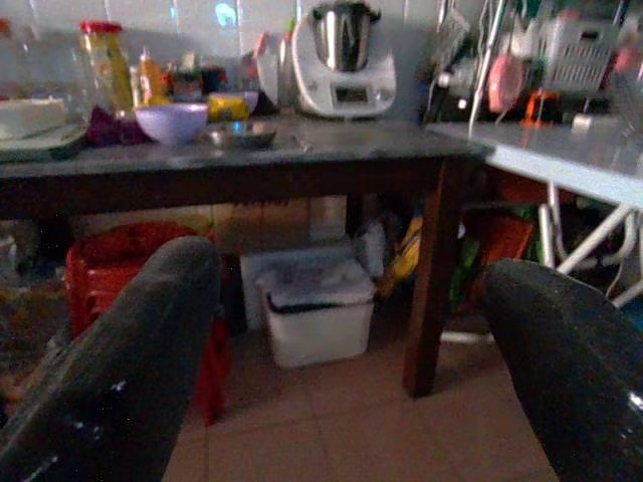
viewer distance to point (47,335): 107.9 cm
z offset point (330,21) from point (586,401): 97.8 cm
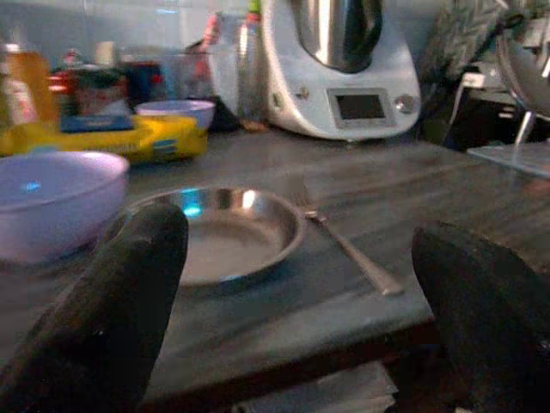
viewer distance to point (435,228): 9.4 cm
